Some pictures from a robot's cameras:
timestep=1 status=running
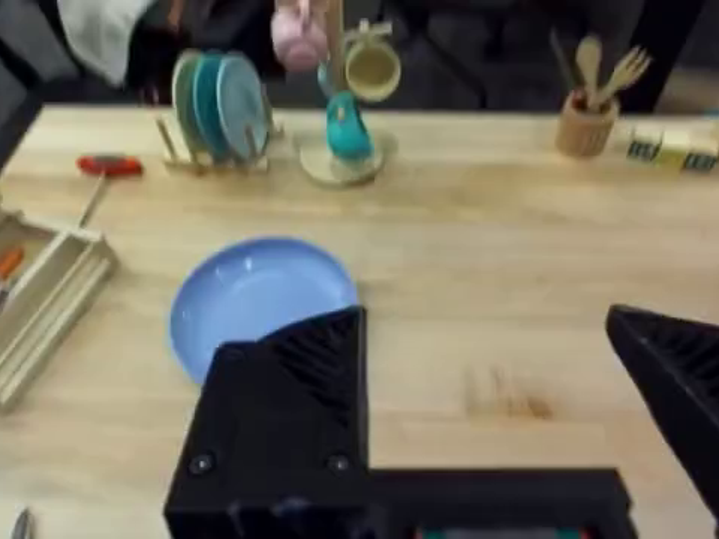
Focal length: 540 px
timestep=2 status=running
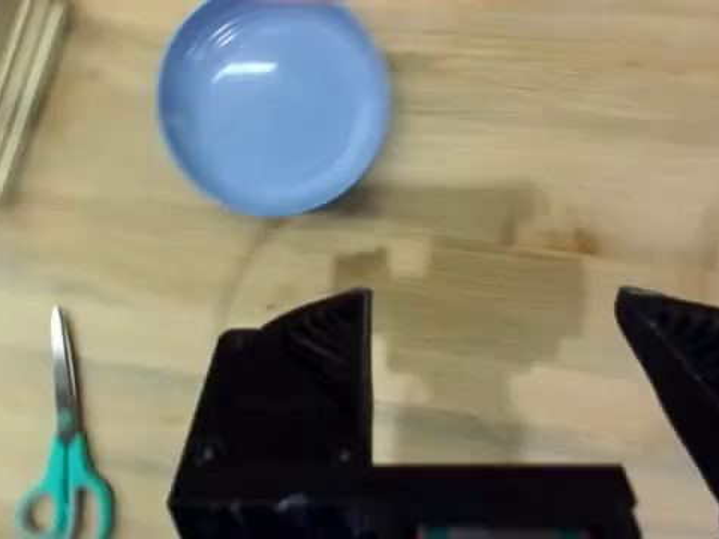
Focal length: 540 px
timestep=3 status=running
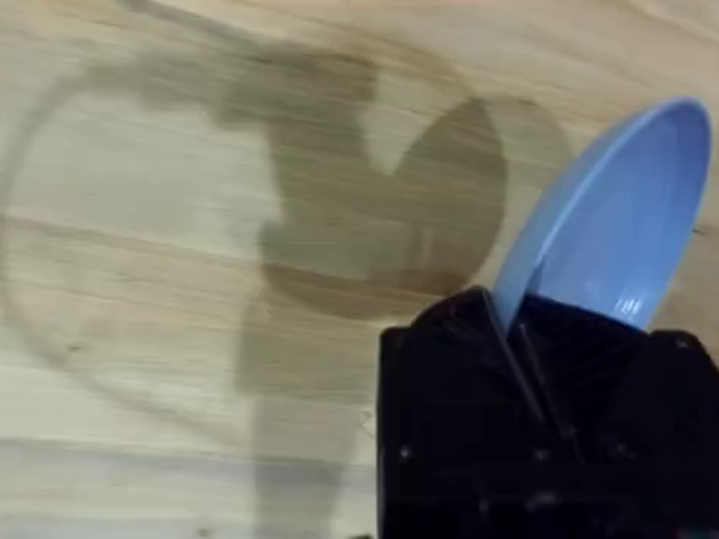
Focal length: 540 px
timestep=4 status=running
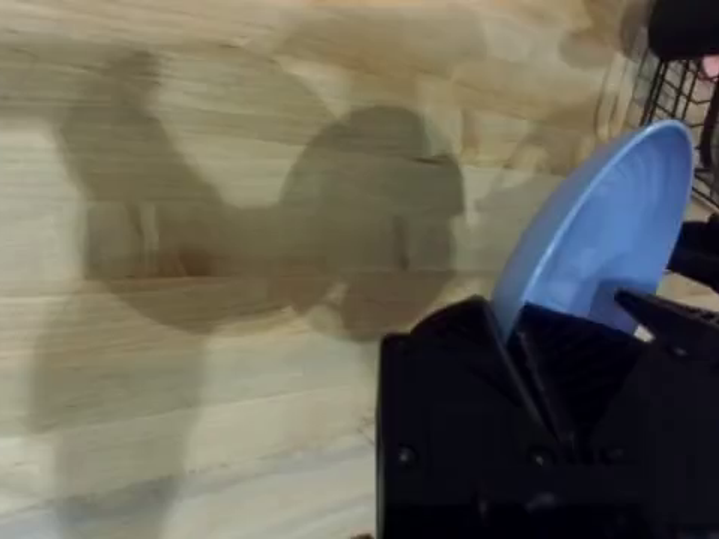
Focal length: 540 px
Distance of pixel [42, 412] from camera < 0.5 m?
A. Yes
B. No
A

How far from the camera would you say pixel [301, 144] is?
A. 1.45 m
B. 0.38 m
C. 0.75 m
B

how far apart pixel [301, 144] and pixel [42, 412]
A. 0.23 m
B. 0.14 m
A

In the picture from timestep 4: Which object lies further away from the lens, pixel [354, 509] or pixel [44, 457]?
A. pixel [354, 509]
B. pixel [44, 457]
A

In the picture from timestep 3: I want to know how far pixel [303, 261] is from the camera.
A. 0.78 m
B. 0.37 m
B

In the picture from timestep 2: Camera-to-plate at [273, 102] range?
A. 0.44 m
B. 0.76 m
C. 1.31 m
A

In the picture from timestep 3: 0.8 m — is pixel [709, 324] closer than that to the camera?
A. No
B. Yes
B

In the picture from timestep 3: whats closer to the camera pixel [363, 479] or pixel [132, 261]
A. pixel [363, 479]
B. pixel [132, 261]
B

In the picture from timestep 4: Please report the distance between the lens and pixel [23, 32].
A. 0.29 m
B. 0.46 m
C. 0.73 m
A

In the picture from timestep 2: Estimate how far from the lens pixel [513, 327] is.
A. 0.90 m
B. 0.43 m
B

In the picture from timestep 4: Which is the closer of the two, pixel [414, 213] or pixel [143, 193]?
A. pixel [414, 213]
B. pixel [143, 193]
B

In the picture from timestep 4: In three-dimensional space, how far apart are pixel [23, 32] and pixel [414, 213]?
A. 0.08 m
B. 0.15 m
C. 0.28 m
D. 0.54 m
C

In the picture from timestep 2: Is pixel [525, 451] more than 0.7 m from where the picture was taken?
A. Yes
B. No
B

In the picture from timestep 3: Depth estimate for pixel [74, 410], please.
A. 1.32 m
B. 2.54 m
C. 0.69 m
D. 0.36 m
D

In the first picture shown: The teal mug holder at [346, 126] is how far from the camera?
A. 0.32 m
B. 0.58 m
B

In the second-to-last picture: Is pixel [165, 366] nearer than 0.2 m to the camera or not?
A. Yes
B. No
B

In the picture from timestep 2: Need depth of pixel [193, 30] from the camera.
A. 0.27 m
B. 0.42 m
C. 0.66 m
B

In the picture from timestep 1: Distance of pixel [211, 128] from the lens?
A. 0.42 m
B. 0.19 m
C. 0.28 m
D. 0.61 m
D

